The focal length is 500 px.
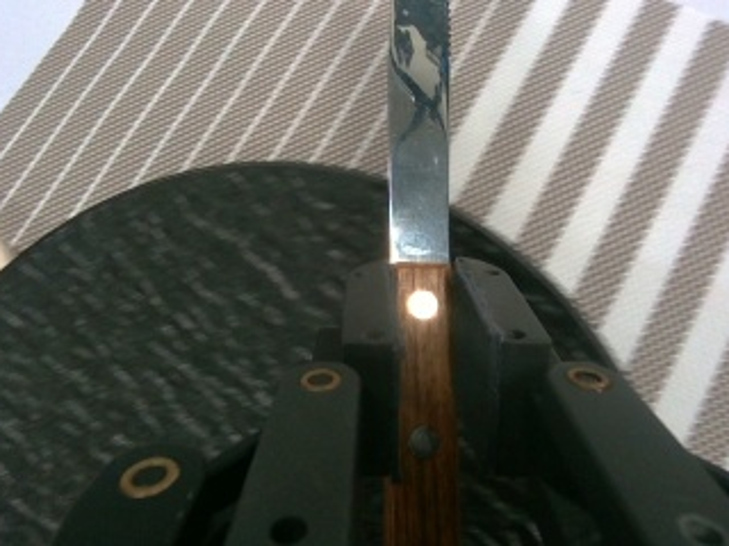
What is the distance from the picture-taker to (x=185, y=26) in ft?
0.62

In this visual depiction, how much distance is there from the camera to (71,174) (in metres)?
0.18

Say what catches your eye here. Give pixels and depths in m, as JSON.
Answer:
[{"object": "plate", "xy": [144, 331], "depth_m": 0.145}, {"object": "knife", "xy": [420, 146], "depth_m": 0.102}, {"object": "striped mat", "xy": [668, 171], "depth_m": 0.157}]

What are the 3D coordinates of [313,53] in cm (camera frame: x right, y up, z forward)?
(-1.9, 8.0, 18.1)

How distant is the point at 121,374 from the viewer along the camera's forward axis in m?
0.14

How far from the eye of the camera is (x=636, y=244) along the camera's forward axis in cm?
15.3

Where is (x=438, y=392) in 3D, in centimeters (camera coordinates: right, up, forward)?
(1.4, -2.2, 9.1)

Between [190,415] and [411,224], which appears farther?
[190,415]

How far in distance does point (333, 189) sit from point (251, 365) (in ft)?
0.18

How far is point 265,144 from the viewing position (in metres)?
0.17

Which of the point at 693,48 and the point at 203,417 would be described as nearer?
the point at 203,417

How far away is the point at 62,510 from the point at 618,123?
0.20 m

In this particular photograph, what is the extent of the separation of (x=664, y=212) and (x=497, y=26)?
0.09 meters

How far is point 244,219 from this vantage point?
0.477 ft

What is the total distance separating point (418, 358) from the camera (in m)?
0.09

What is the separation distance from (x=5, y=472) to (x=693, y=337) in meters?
0.20

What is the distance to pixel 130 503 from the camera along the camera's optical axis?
2.14 inches

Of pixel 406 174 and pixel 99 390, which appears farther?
pixel 99 390
